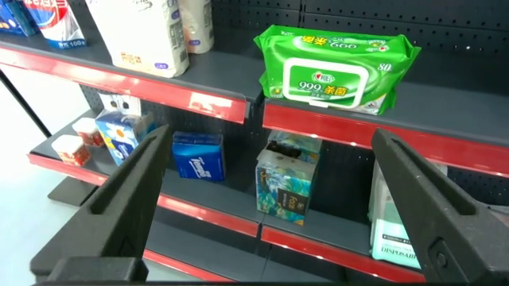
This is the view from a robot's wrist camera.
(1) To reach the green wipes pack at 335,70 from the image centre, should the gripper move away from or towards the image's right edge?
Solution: towards
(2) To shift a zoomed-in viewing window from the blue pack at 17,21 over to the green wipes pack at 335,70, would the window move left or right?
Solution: right
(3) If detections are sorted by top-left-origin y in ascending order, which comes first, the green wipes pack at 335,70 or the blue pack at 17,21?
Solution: the blue pack
